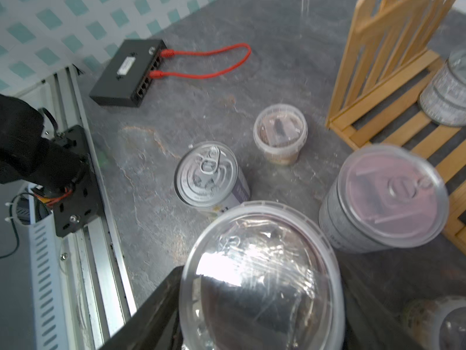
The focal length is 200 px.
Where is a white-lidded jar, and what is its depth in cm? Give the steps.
Position in the image: (280, 124)
Opposite edges: (254, 124), (305, 141)
Span in pixels = √((305 − 254)² + (141 − 124)²) = 54 px
Real span ≈ 6.8 cm
Depth = focal length × real span / span in pixels = 200 × 6.8 / 54 = 25.2 cm
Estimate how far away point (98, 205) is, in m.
0.31
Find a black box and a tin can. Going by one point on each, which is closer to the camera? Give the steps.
Black box: at (120, 88), depth ≈ 38.6 cm
Tin can: at (210, 181), depth ≈ 21.8 cm
Compare the depths: 21.8 < 38.6
Answer: tin can
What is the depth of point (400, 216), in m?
0.15
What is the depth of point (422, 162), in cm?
15.8
